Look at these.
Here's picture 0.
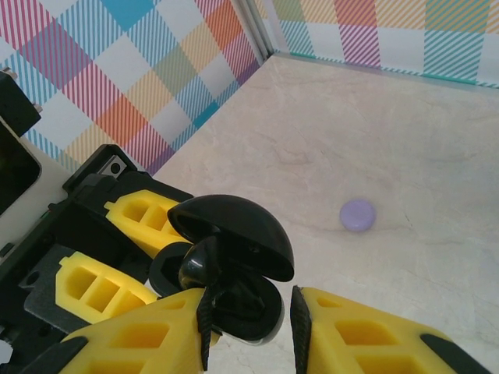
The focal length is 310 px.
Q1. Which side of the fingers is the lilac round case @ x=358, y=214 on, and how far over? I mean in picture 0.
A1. Right by 16.0 cm

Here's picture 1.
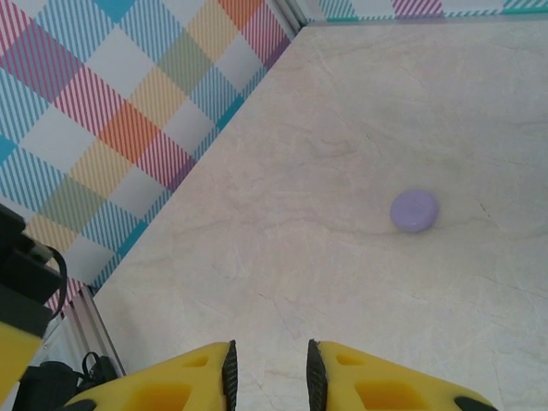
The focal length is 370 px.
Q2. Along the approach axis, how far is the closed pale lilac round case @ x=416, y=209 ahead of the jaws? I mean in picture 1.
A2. Approx. 29.3 cm

